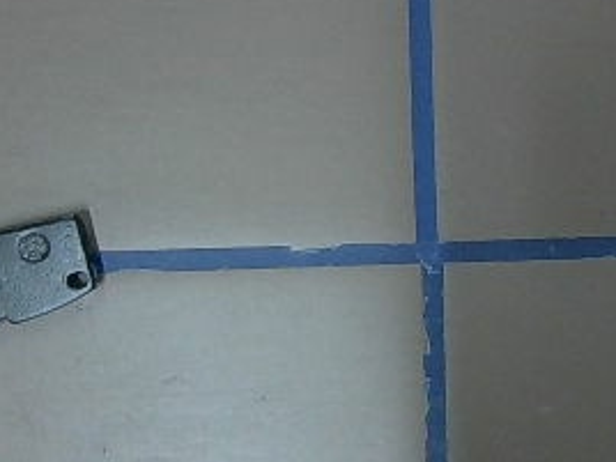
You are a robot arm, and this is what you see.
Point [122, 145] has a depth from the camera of 49.1 cm.
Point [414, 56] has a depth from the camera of 47.8 cm.
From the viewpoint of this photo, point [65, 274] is 48.8 cm away.
